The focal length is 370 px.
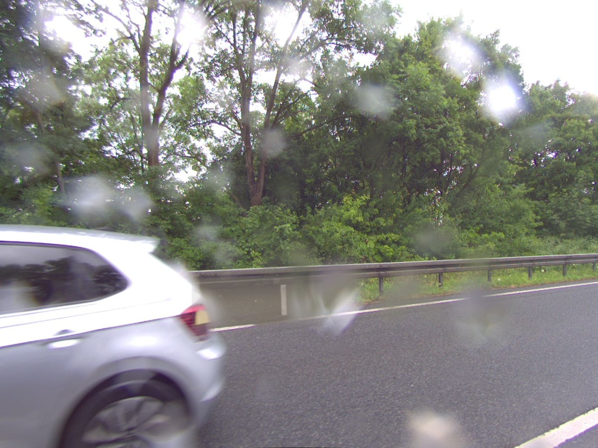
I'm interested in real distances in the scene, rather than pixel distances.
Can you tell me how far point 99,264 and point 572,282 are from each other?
1191cm

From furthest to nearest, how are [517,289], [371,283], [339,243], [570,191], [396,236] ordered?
[570,191] > [396,236] > [339,243] > [371,283] > [517,289]

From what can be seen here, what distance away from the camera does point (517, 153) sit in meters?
21.2

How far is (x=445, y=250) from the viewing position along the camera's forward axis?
13.4m

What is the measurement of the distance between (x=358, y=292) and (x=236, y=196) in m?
6.90

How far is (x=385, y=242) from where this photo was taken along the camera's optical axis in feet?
43.7

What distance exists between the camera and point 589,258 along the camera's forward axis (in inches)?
524

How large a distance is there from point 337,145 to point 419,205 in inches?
136

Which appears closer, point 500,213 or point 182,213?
point 182,213

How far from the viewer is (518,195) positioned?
20779 millimetres

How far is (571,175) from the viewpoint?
19.1 m

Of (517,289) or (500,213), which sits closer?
(517,289)

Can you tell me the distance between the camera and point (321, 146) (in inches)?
507

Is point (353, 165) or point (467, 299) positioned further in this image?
point (353, 165)

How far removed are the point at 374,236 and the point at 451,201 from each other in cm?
534

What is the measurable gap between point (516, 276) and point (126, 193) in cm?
1097

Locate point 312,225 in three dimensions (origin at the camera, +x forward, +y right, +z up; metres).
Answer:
(10.73, 0.40, -0.05)

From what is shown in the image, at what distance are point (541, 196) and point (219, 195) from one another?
20856 millimetres

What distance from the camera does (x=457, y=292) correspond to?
853 cm

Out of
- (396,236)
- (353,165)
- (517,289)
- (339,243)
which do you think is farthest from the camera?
(353,165)

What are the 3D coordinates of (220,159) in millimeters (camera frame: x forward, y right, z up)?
(13817, -2949, 2328)

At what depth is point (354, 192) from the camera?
498 inches

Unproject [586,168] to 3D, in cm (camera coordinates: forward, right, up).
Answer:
(1903, 1487, 274)
